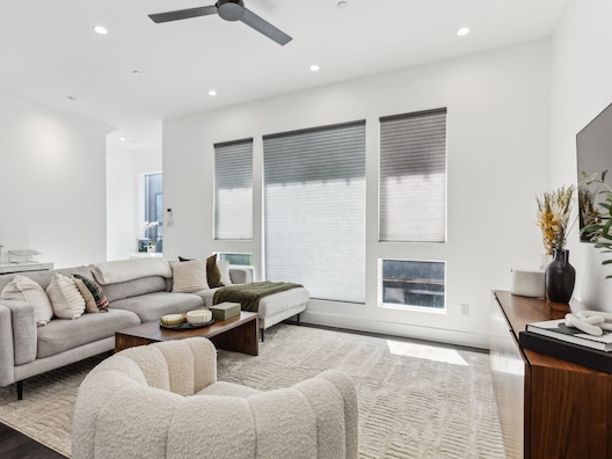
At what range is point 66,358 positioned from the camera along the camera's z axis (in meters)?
2.52

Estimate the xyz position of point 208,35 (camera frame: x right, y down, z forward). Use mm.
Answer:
(-945, -1863, 3284)

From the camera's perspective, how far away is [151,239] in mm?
7805

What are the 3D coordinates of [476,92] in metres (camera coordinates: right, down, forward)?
(1.77, -1.43, 3.75)

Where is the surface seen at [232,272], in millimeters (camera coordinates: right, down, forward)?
(-1000, 587, 4639)

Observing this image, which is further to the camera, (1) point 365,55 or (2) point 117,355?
(1) point 365,55

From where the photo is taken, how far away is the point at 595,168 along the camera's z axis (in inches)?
79.2

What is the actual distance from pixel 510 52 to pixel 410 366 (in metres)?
3.20

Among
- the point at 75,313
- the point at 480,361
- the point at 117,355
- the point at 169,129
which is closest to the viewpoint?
the point at 117,355

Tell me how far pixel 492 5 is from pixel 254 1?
1.96 m

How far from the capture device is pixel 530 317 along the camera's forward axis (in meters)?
1.95

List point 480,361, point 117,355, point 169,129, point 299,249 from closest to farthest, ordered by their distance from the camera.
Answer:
point 117,355
point 480,361
point 299,249
point 169,129

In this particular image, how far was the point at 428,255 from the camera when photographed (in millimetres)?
3941

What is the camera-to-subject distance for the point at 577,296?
256 centimetres

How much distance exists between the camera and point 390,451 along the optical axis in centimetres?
191

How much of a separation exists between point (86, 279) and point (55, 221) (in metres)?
2.91

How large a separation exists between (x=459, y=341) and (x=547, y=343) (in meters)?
2.61

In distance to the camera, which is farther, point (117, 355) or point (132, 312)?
point (132, 312)

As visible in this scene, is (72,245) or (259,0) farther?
(72,245)

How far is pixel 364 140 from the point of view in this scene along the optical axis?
14.0ft

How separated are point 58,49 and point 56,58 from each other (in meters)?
0.25

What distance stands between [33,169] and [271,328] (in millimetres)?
4224

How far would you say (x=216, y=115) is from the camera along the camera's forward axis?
525cm
